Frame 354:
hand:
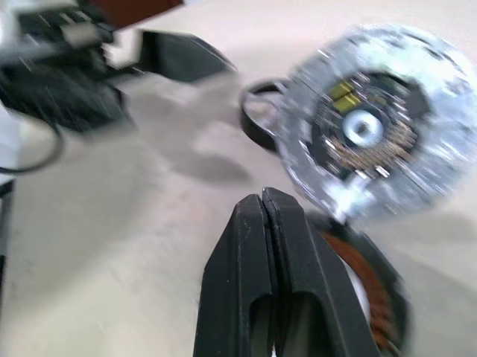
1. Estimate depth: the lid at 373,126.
Its depth is about 5.2 inches.
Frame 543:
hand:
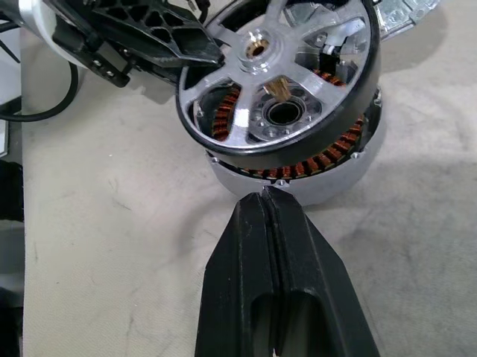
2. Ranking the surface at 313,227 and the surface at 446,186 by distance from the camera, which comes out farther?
That would be the surface at 446,186.
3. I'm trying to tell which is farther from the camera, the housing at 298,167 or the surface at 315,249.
The housing at 298,167, it's more distant.
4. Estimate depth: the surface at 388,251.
That's 4.9 inches.
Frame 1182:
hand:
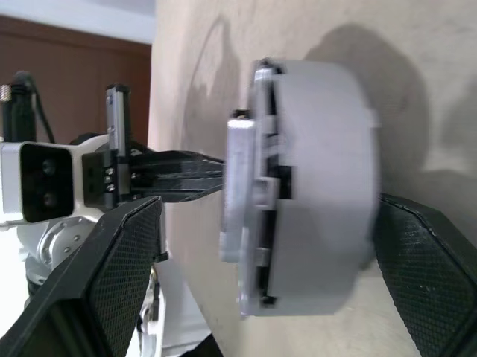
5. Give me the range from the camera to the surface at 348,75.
Approximately 3.7 inches.
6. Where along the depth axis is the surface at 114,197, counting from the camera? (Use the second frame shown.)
I'd estimate 7.1 inches.
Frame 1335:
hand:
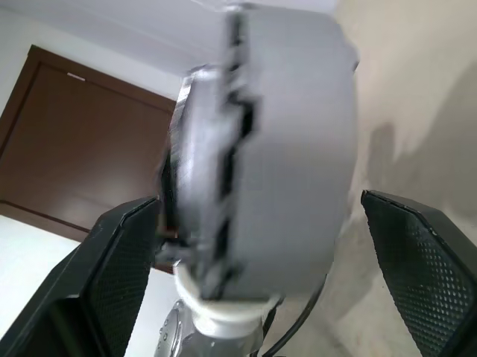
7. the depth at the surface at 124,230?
About 2.9 inches.
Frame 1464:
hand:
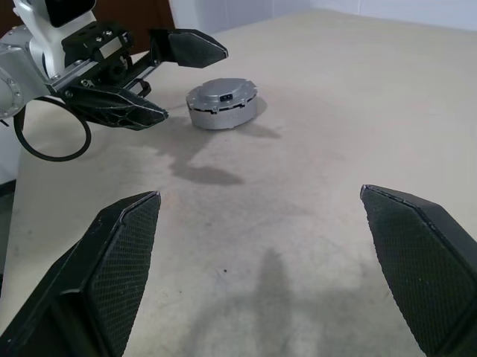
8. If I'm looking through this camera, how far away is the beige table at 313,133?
Close to 12.8 inches.
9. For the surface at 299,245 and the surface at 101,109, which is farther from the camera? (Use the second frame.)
The surface at 101,109 sits farther back.
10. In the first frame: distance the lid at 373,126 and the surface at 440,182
That's roughly 1.4 inches.
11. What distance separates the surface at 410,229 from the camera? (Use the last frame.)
It's about 2.9 inches away.
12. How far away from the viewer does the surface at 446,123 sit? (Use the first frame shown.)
It's about 4.5 inches away.
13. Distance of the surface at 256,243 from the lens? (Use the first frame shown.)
The surface at 256,243 sits about 2.6 inches away.
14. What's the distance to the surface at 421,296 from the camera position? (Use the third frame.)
Around 2.7 inches.
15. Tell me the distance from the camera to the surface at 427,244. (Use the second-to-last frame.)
I'd estimate 2.7 inches.
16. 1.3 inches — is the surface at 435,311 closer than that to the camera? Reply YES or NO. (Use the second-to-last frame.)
NO
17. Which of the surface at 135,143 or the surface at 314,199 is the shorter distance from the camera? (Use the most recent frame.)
It looks like the surface at 314,199 is nearer.
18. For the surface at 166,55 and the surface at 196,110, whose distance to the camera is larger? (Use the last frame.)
The surface at 196,110 is further away.
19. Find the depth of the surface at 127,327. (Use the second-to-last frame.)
About 2.8 inches from the camera.
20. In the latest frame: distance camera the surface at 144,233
About 3.4 inches.
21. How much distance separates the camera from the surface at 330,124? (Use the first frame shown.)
5.5 inches or so.
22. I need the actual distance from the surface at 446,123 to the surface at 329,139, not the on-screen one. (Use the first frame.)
It's about 1.8 inches.
